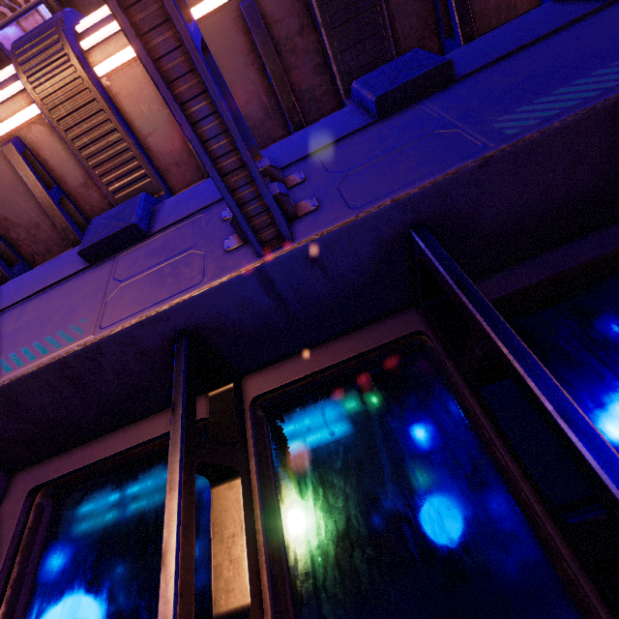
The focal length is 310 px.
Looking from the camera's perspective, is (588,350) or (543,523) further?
(588,350)

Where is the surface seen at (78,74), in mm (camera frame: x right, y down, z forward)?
(-1439, -1463, 1931)

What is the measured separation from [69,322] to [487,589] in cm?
210

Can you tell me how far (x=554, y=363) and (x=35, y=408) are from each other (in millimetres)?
2520

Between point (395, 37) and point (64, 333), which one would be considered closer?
point (64, 333)

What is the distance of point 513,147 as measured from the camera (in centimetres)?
119

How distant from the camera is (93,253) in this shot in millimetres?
1821

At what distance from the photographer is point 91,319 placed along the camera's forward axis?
60.3 inches

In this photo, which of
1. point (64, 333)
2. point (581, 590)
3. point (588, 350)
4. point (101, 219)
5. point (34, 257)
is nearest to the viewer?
point (581, 590)

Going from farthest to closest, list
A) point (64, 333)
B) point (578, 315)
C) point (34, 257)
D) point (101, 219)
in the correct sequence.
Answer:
point (34, 257)
point (101, 219)
point (64, 333)
point (578, 315)

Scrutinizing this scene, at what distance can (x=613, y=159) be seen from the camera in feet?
4.15

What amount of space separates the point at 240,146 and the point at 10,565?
7.56ft

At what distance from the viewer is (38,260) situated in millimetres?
2561

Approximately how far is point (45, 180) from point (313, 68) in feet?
6.80

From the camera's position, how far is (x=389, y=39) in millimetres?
2000

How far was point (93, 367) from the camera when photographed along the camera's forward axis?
1.51 metres

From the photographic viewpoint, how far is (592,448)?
713 millimetres

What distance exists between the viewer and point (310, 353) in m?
1.61

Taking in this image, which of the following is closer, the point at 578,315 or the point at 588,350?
the point at 588,350

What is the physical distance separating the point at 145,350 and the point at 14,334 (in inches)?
35.3

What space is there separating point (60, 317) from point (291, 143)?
1.61 meters

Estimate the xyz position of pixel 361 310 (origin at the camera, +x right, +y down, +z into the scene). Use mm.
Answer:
(255, 7, 1526)

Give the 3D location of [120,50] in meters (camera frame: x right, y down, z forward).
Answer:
(-1.20, -1.65, 1.97)
